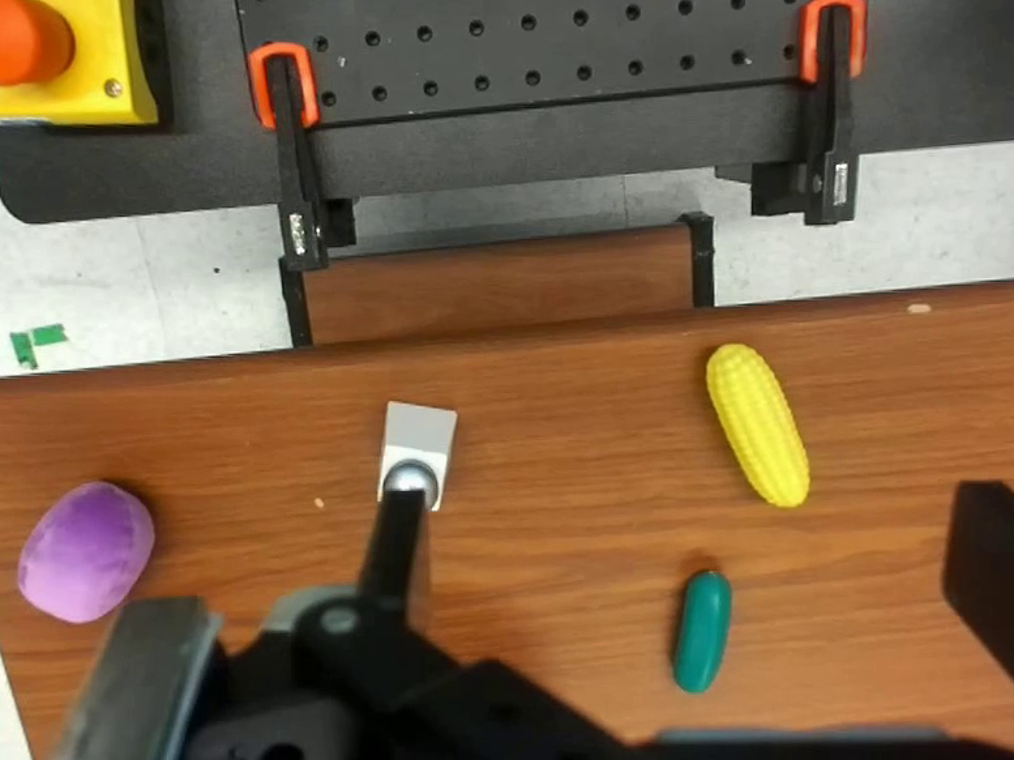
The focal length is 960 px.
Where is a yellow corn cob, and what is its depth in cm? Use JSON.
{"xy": [744, 387], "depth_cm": 45.0}
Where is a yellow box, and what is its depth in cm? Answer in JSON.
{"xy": [88, 1], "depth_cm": 41.9}
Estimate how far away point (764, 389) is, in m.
0.451
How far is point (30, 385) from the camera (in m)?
0.485
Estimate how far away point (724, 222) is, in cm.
121.6
